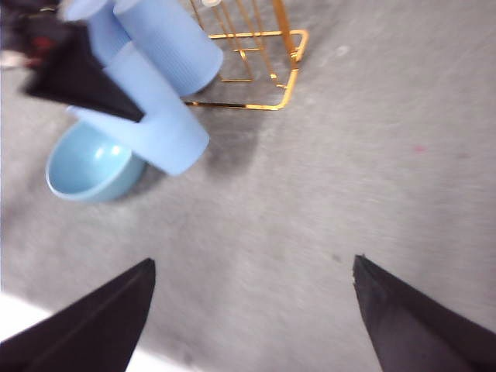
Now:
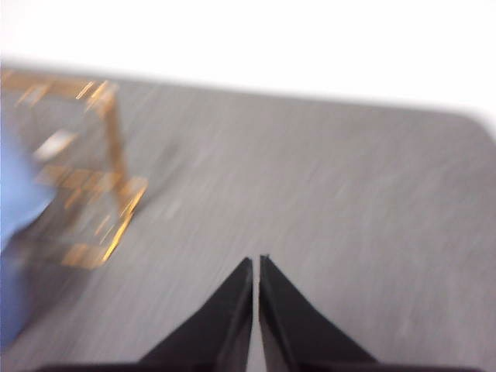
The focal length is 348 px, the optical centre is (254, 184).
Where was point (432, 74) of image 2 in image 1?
out of view
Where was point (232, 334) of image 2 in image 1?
on the gripper
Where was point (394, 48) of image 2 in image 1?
out of view
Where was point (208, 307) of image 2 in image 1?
on the gripper
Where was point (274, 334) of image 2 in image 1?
on the gripper
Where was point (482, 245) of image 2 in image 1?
out of view
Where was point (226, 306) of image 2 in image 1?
on the gripper
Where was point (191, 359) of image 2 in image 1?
on the gripper
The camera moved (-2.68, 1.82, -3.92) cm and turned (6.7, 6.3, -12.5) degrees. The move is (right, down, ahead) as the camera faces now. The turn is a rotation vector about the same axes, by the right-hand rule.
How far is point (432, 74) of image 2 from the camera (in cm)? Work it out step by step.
Same point in image 1: out of view, so can't triangulate
Depth by eye ≈ 55.4 cm
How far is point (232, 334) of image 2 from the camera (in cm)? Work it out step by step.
Same point in image 1: it moves with the camera, so can't triangulate
Depth by eye ≈ 8.0 cm
